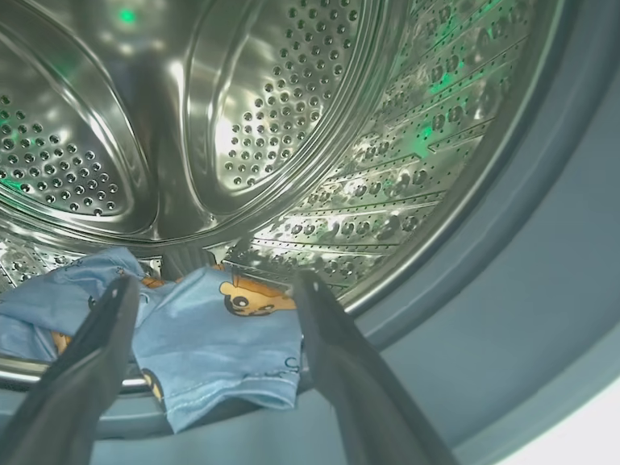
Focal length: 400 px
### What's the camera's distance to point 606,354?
The estimated depth of point 606,354 from the camera is 13.9 cm.

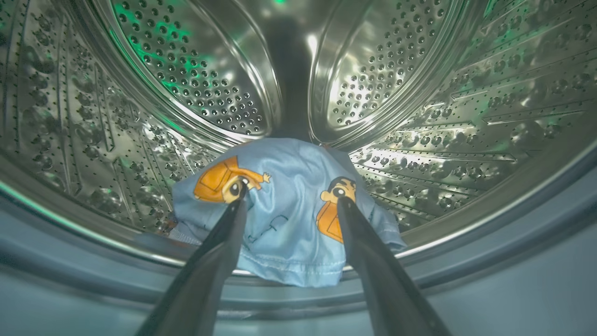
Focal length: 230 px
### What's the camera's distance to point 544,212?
The estimated depth of point 544,212 from the camera is 12.4 cm.

